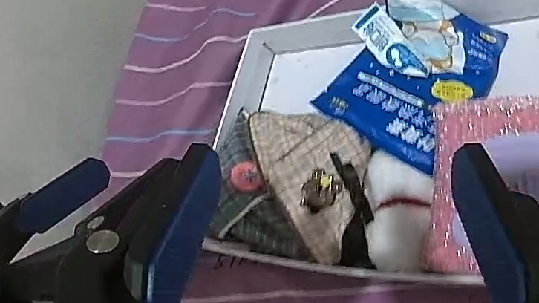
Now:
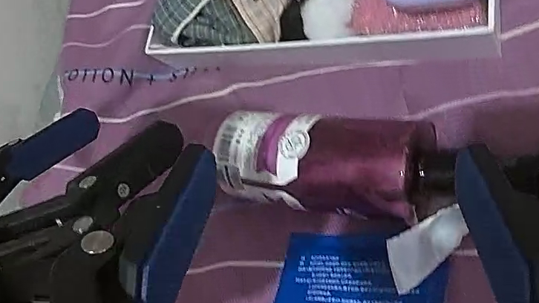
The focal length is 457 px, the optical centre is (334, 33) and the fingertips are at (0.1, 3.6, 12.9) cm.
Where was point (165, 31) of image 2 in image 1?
[211, 227]
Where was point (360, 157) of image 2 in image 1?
out of view
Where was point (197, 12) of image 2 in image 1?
[246, 211]
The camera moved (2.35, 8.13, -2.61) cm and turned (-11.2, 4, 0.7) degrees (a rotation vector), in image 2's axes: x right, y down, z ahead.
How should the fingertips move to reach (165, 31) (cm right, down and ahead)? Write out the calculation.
Match in image 1: (211, 227)
Lens distortion: too large to triangulate
Depth: about 33.4 cm
Right of the camera: about -12.9 cm
Down from the camera: about -0.1 cm
Offset = (right, down, depth) - fingertips = (-12.9, -0.1, 33.4) - (0.1, 3.6, 12.9) = (-13.0, -3.7, 20.5) cm
Between the fingers? no
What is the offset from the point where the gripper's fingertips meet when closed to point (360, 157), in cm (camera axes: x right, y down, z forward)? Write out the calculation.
Match in image 1: out of view, so can't triangulate
Depth: about 21.4 cm
Right of the camera: about 1.3 cm
Down from the camera: about 6.0 cm
Offset = (right, down, depth) - fingertips = (1.3, 6.0, 21.4) - (0.1, 3.6, 12.9) = (1.2, 2.4, 8.5) cm
Between the fingers? no
